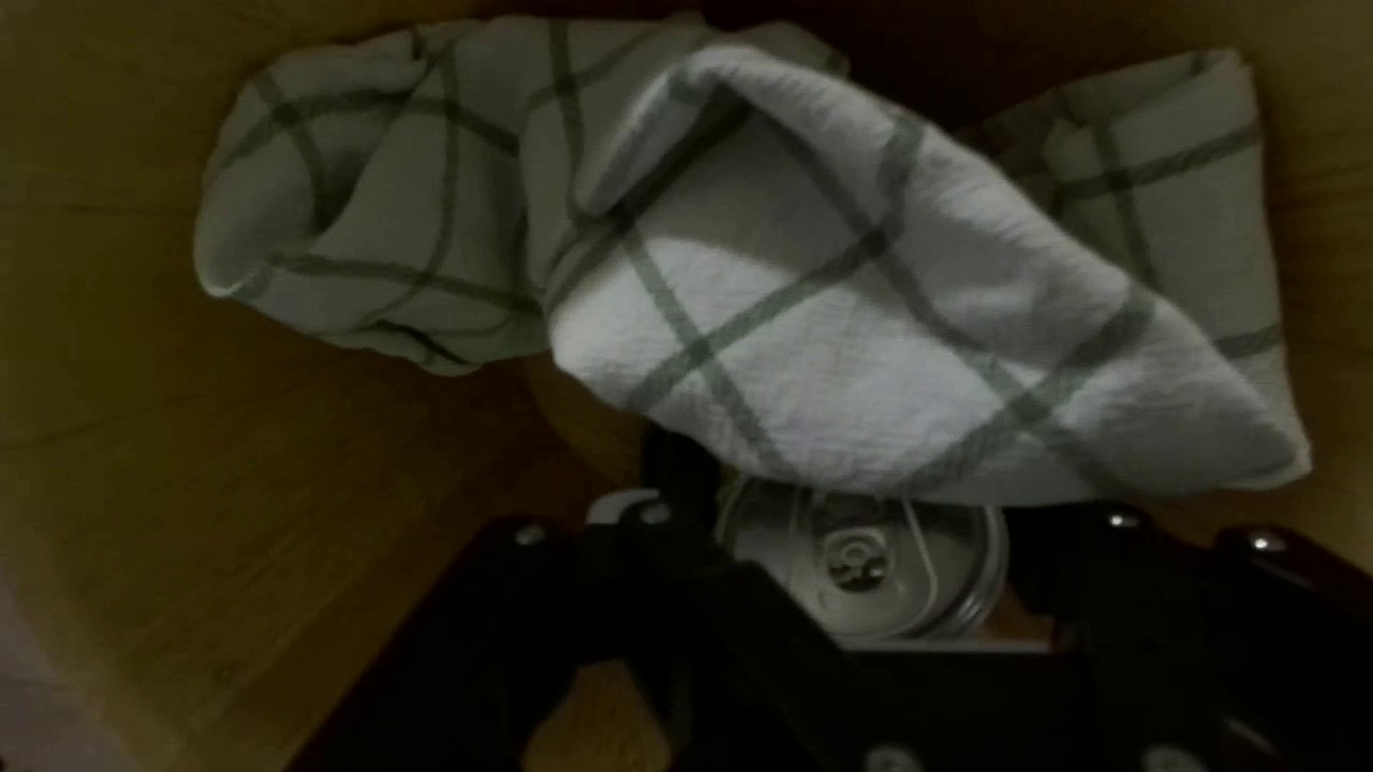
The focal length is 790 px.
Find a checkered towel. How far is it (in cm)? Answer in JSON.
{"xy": [617, 191], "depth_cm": 13.7}
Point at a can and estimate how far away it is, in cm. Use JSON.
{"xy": [888, 564], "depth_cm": 14.8}
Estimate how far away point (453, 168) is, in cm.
17.5
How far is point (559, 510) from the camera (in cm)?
29.1
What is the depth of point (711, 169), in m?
0.14
